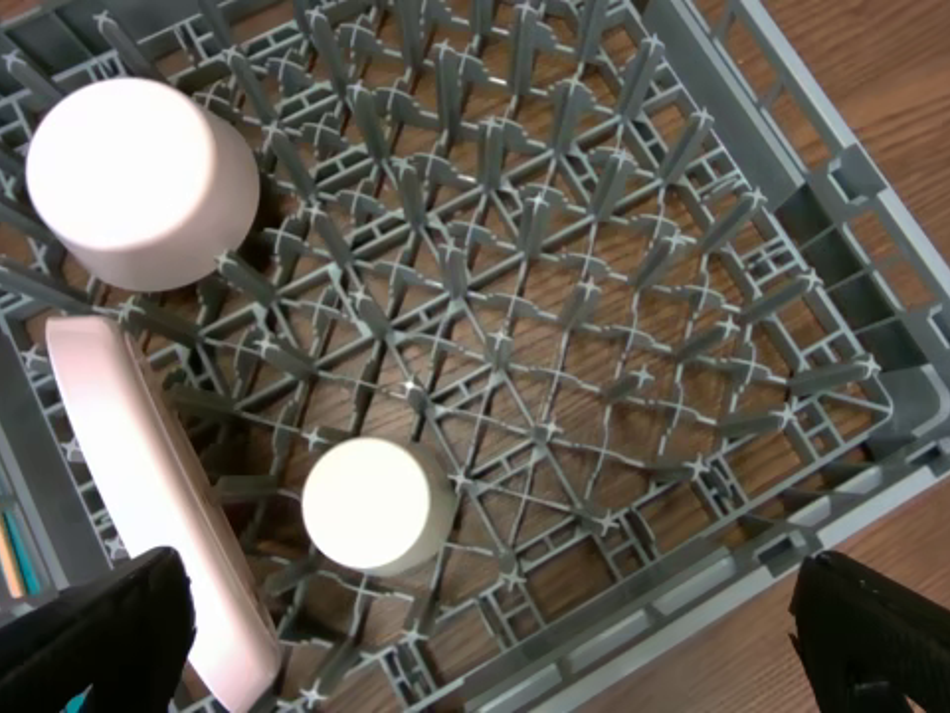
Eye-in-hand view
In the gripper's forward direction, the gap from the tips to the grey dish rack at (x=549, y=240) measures 33.6 cm.
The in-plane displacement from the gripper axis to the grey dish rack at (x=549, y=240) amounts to 3.3 cm to the right and 3.5 cm down.
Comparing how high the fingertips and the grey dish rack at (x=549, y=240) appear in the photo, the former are lower.
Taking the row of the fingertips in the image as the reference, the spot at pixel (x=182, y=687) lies below it.
